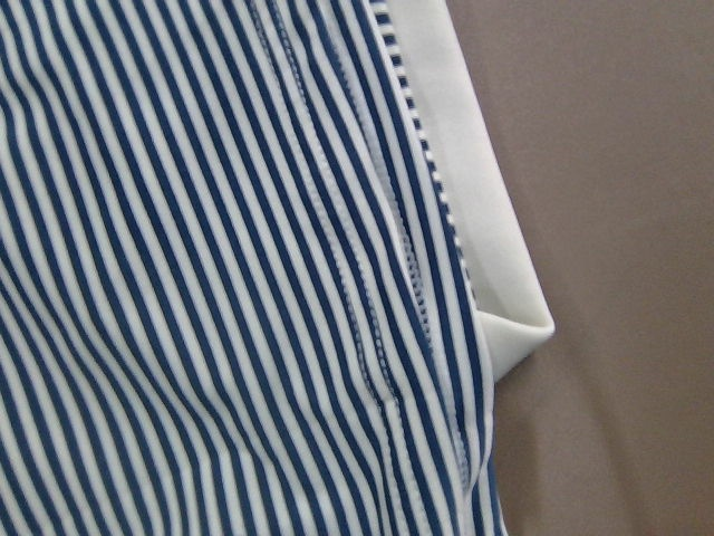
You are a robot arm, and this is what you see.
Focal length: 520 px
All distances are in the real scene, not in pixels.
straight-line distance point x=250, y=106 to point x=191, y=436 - 10.0 centimeters.
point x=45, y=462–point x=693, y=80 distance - 23.0 centimeters.
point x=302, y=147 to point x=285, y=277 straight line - 3.9 centimeters.
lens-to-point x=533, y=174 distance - 16.1 centimeters.
